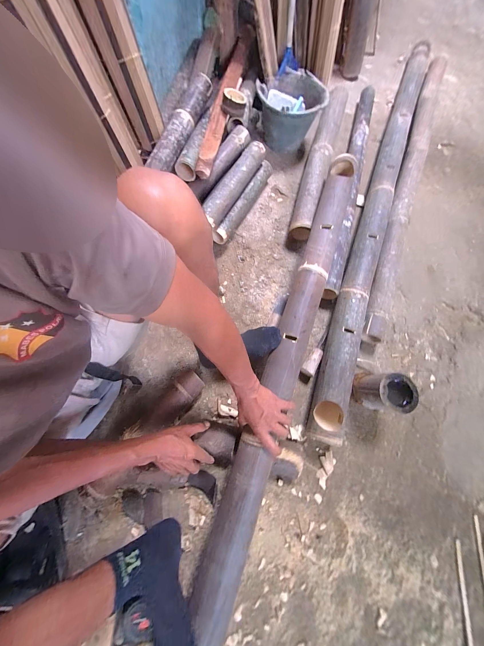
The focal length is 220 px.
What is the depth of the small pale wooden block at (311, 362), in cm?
65.6
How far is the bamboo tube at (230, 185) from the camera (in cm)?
72.0
